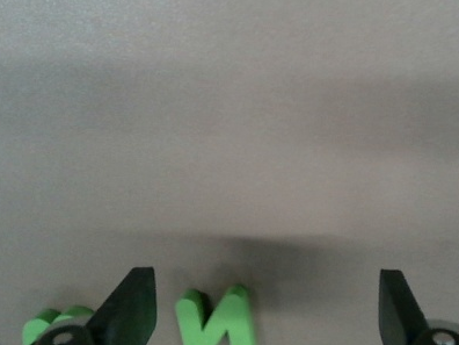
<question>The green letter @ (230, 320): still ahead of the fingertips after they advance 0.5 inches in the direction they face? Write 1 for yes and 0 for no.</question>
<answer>1</answer>
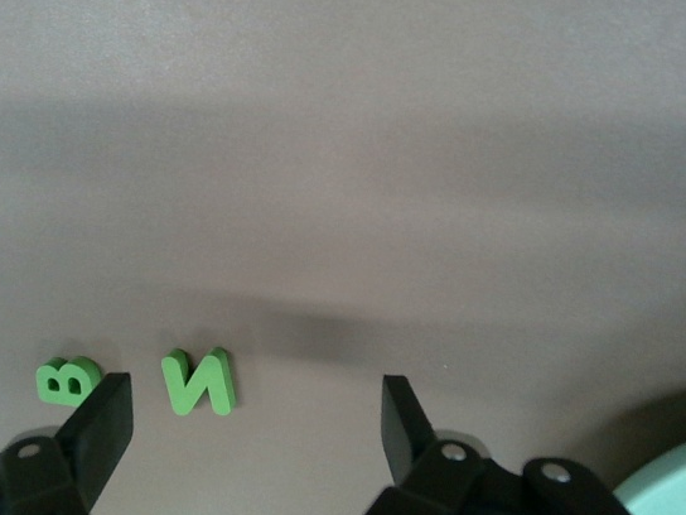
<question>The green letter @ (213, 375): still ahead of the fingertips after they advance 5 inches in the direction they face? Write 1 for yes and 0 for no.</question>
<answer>0</answer>
